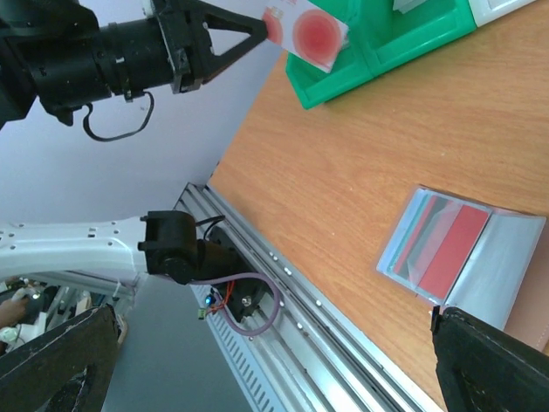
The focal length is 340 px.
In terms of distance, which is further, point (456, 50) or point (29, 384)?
point (456, 50)

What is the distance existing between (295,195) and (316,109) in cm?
14.6

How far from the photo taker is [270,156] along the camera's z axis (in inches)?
23.41

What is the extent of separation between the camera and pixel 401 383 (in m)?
0.308

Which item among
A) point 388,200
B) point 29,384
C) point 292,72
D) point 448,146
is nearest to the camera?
point 29,384

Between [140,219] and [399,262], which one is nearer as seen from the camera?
[399,262]

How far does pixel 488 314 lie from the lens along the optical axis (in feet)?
0.834

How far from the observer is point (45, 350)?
0.067 metres

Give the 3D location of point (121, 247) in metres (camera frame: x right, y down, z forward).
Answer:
(-0.195, 0.053, 0.436)

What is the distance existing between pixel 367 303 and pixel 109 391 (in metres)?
0.627

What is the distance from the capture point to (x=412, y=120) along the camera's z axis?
400mm

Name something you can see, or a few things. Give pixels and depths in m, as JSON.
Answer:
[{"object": "metal rail", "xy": [283, 276], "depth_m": 0.468}, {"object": "red blotch", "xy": [307, 29], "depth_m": 0.340}]

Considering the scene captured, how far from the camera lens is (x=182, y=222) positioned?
18.84 inches

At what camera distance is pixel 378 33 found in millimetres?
437

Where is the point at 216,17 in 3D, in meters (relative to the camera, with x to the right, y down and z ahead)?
(-0.051, -0.166, 0.298)

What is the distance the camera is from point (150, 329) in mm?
681

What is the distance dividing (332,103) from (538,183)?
0.995 feet
